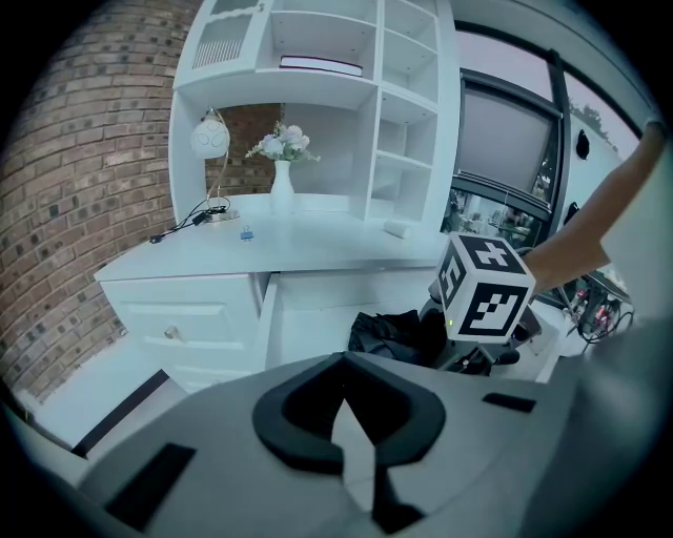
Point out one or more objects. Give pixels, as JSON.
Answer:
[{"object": "umbrella", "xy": [394, 334]}, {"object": "small lamp", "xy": [210, 138]}]

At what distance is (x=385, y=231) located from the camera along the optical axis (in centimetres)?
44.1

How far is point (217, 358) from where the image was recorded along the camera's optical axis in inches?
10.25

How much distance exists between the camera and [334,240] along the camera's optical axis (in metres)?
0.321

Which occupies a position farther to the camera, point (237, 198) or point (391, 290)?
point (237, 198)

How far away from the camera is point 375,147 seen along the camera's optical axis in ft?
1.488

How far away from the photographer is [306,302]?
31.0 cm

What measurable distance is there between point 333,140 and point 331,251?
100.9 cm

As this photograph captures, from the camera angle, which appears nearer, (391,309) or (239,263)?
(239,263)

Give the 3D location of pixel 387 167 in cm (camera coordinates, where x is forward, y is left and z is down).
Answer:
(67.7, -23.2, -51.1)

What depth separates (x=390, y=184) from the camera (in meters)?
0.793

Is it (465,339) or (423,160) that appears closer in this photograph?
(465,339)

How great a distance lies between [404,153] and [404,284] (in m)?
0.732

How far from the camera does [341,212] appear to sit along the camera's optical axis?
0.722 metres

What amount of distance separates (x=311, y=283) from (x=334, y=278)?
0.044 meters

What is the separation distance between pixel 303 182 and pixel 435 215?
2.867ft

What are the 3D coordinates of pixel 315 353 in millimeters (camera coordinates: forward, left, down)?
(236, 38, 131)

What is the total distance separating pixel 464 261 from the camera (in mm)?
106
